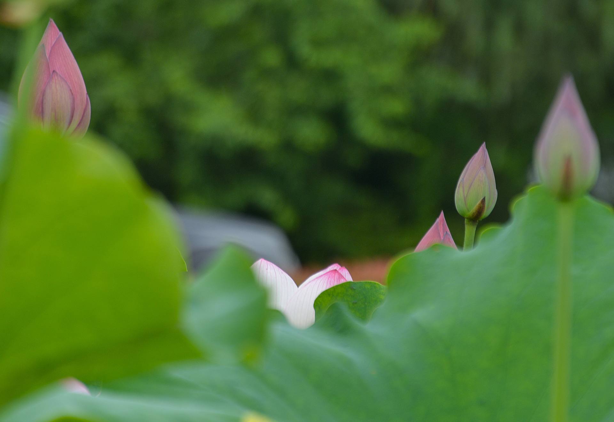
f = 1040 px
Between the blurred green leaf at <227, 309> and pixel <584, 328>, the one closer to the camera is the blurred green leaf at <227, 309>.
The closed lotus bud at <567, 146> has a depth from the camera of 80.4 centimeters.
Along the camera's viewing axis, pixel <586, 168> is 79.9 centimeters out.
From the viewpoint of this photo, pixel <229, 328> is 74.7 centimeters away.
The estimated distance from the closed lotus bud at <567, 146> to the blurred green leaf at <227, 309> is 28.9 centimeters.
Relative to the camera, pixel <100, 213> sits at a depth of 72.8 centimeters.
